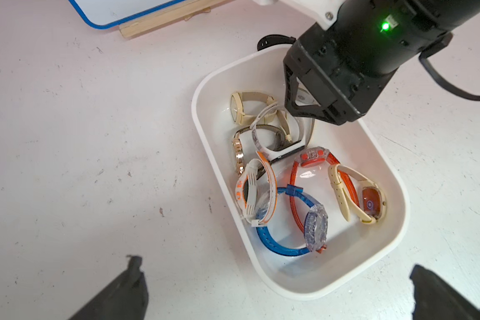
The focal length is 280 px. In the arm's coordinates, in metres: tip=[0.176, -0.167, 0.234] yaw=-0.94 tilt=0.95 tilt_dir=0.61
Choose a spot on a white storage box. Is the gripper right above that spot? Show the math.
White storage box: pixel (306, 291)
Where the gripper would land: (270, 285)
Offset right in the image ≈ 0.031 m
Offset up in the image ≈ -0.003 m
Image right, in the arm's axes = (cos(yaw), sin(yaw)) = (cos(-0.94), sin(-0.94)) = (0.590, -0.808)
Image up, in the arm's axes = (-sin(yaw), cos(yaw)) = (0.808, 0.590)
Move = offset right * image right + offset up * image up = 0.031 * (0.590, -0.808) + (-0.003) * (0.808, 0.590) = (0.016, -0.027) m
Goal = tip + move = (0.176, -0.167) + (0.016, -0.027) = (0.192, -0.194) m
Length of the move = sqrt(0.016^2 + (-0.027)^2) = 0.031 m
Lined up (within 0.02 m)? 0.031 >= 0.02, so no
